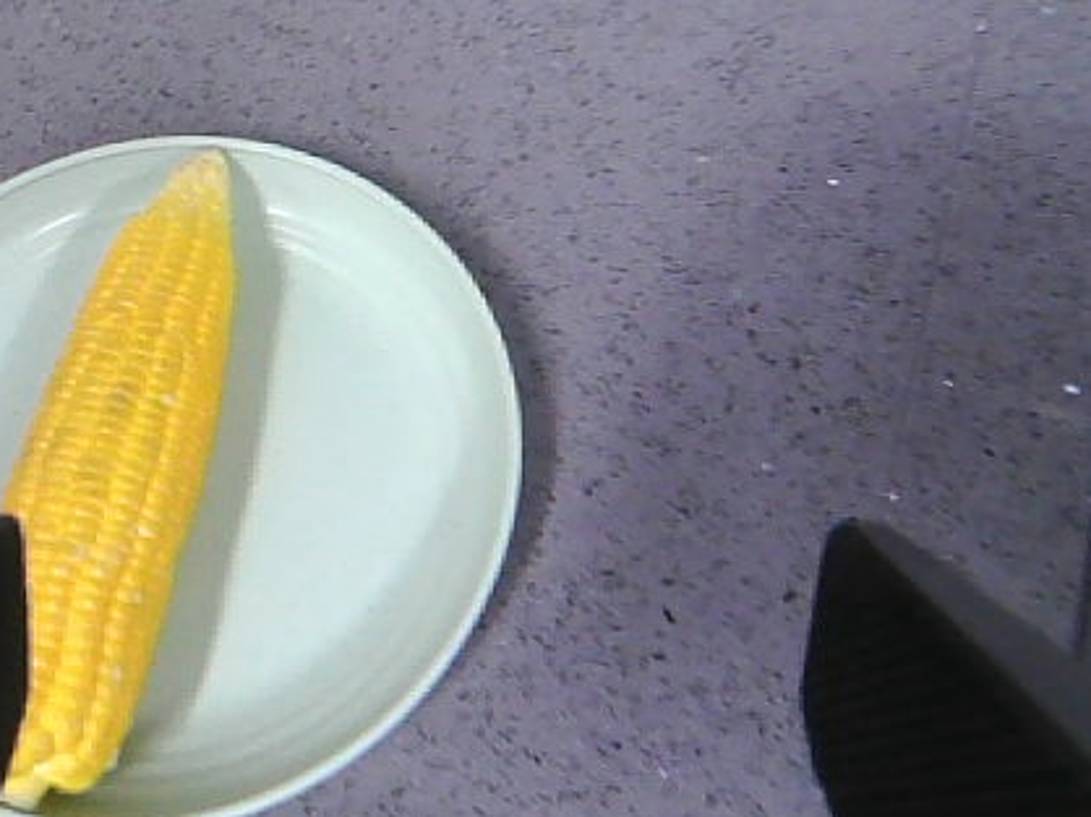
1. Is the corn cob's width under 57mm? Reply YES or NO.
YES
2. How long is the corn cob in actual size, in mm?
It's about 180mm long.
